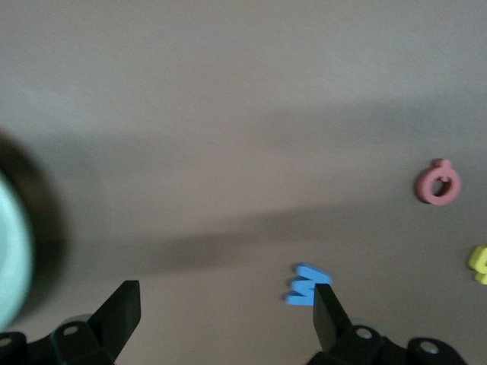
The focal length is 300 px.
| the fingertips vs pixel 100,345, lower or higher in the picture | higher |
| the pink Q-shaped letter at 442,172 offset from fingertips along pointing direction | 8.7 centimeters |
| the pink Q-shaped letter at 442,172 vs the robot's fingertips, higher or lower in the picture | higher |
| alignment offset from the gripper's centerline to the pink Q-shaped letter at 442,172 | right 17.5 centimeters and up 6.6 centimeters |
